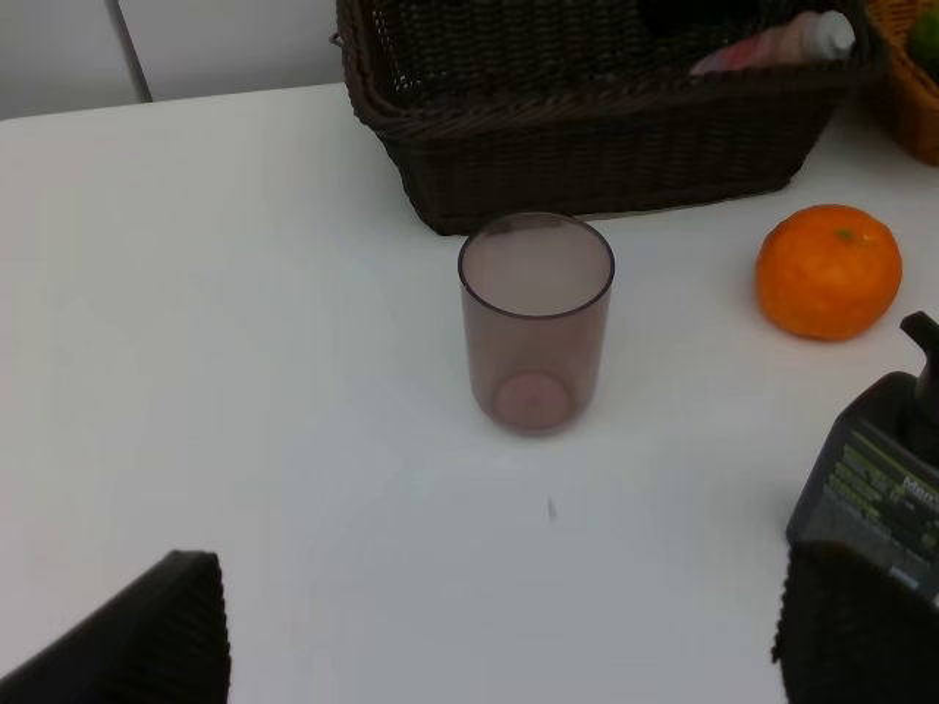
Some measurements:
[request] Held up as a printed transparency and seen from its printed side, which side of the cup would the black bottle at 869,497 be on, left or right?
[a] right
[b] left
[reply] a
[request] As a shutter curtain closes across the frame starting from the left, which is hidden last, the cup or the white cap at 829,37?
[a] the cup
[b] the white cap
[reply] b
